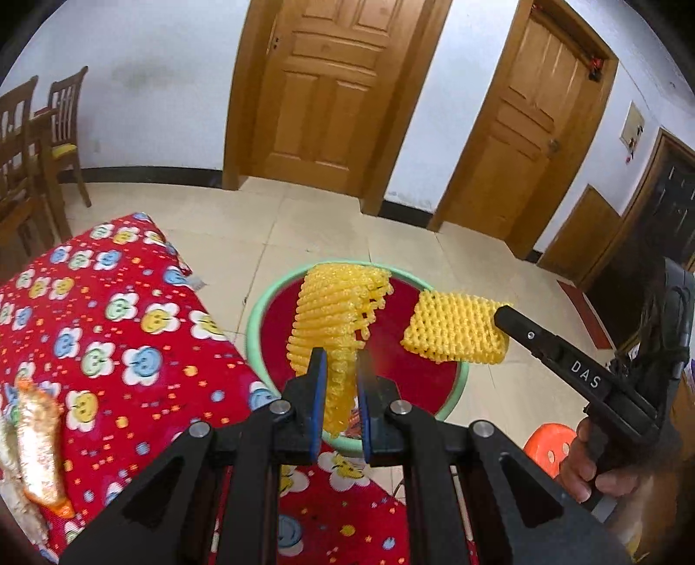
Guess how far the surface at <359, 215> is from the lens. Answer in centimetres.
Around 159 cm.
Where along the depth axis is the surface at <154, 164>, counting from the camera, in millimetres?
Roughly 1274 mm from the viewpoint.
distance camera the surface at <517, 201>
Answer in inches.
Roughly 68 in.
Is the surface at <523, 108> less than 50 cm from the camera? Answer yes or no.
No
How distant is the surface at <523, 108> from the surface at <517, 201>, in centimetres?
They're about 76 cm apart.
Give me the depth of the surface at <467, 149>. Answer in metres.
1.29 m from the camera.
